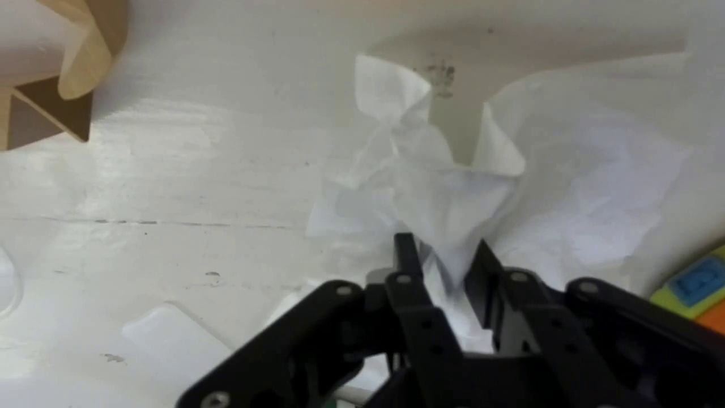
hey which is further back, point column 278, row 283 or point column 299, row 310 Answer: Point column 278, row 283
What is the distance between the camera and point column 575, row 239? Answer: 17.4 centimetres
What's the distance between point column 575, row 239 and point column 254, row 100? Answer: 14.1 centimetres
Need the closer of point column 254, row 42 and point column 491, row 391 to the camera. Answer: Point column 491, row 391
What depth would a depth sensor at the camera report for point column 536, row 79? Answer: 14.5 centimetres
